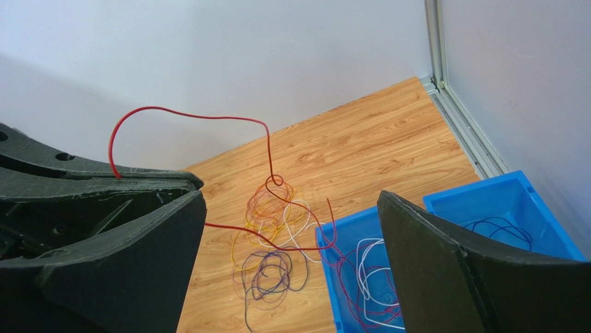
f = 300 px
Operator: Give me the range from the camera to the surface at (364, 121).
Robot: Somewhere near 0.820 metres.
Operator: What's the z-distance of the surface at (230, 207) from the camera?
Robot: That's 0.842 metres.
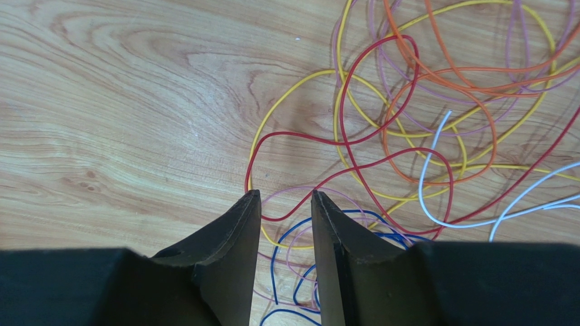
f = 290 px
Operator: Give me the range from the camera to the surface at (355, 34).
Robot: Somewhere near 0.166 metres.
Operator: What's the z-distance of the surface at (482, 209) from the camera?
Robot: That's 0.209 metres.
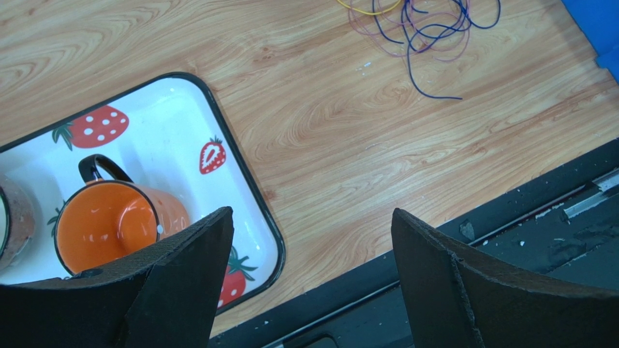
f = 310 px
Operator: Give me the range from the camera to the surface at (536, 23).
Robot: Somewhere near 0.399 metres.
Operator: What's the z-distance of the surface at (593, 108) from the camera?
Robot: That's 0.388 metres.
